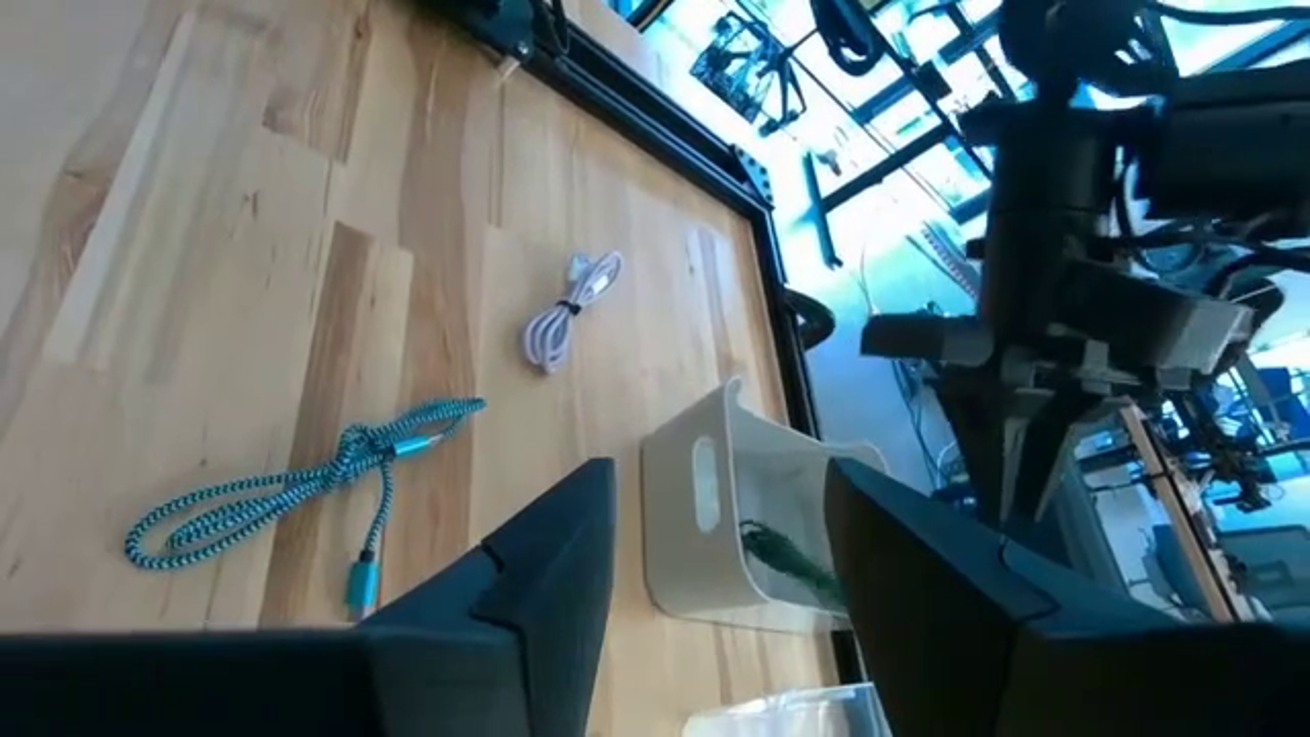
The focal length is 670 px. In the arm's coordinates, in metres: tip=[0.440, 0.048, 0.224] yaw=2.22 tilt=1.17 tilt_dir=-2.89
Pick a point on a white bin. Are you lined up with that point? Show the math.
White bin: at (752, 482)
Spot straight below the gripper: (280, 698)
Offset right in the image ≈ 0.283 m
Offset up in the image ≈ 0.191 m
Image right, in the arm's axes = (cos(yaw), sin(yaw)) = (cos(2.22), sin(2.22)) = (-0.605, 0.797)
Image up, in the arm's axes = (-sin(yaw), cos(yaw)) = (-0.797, -0.605)
Move = offset right × image right + offset up × image up = 0.283 × (-0.605, 0.797) + 0.191 × (-0.797, -0.605) = (-0.323, 0.110) m
Target = tip + move = (0.440, 0.048) + (-0.323, 0.110) = (0.117, 0.158) m
Distance to move = √((-0.323)² + 0.110²) = 0.341 m
Lined up (within 0.02 m)? 0.341 ≥ 0.02, so no
